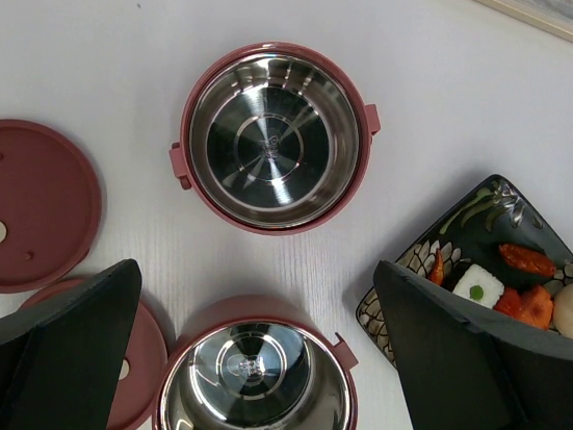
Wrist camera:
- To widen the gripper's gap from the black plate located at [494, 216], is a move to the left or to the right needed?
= left
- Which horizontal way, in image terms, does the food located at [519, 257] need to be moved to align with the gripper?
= left
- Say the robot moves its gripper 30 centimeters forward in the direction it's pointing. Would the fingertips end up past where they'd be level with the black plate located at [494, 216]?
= yes
